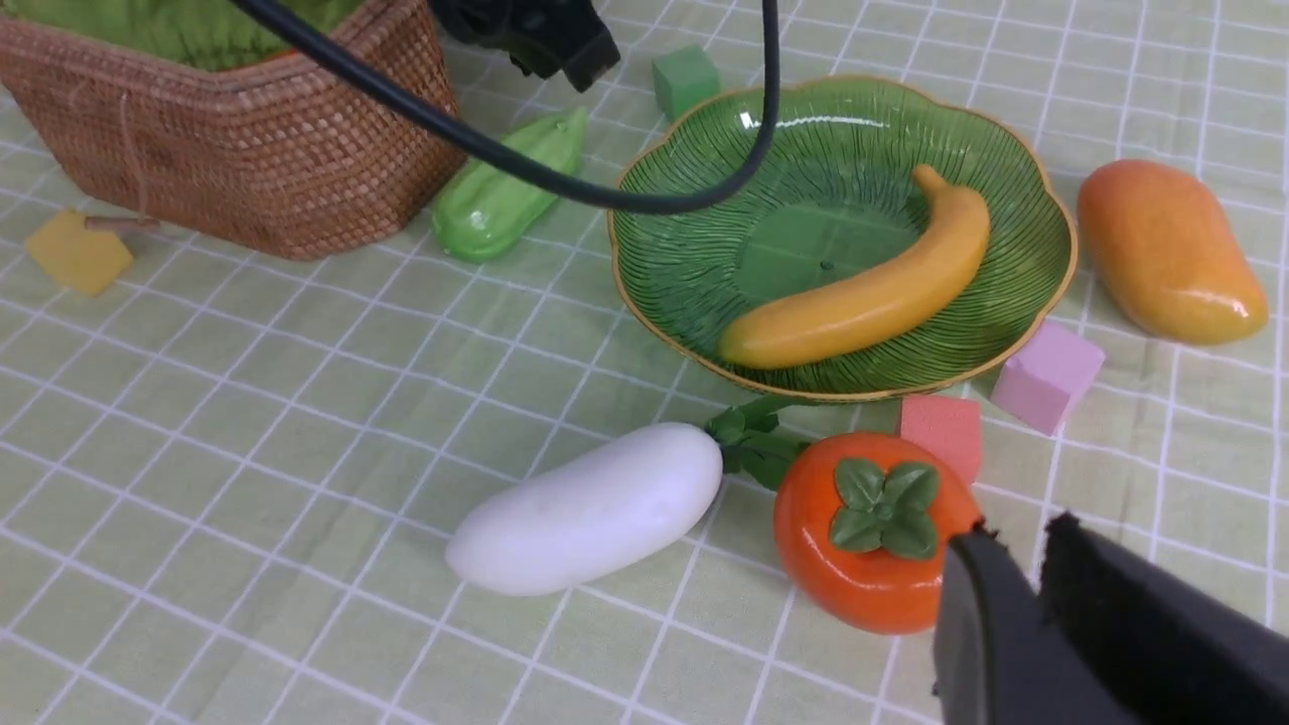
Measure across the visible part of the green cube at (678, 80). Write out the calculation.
Physical size ≈ 4.3 cm
Edges: (656, 95), (710, 60)
Size in pixels = sqrt((710 - 656)^2 + (95 - 60)^2) = 64 px
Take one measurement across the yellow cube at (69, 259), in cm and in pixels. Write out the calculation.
Physical size ≈ 4.1 cm
Edges: (52, 277), (99, 230)
Size in pixels = sqrt((99 - 52)^2 + (277 - 230)^2) = 66 px
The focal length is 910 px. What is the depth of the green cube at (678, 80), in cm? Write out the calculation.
Distance = focal length * physical size / size in pixels = 910 * 4.3 / 64 = 61.1 cm
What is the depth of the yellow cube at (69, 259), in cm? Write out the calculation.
Distance = focal length * physical size / size in pixels = 910 * 4.1 / 66 = 56.5 cm
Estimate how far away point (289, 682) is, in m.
0.407
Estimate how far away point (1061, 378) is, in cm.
43.5
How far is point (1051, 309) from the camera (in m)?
0.455
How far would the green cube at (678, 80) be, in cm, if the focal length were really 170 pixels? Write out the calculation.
Distance = focal length * physical size / size in pixels = 170 * 4.3 / 64 = 11.4 cm
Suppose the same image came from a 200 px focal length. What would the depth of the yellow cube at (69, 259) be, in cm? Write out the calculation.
Distance = focal length * physical size / size in pixels = 200 * 4.1 / 66 = 12.4 cm
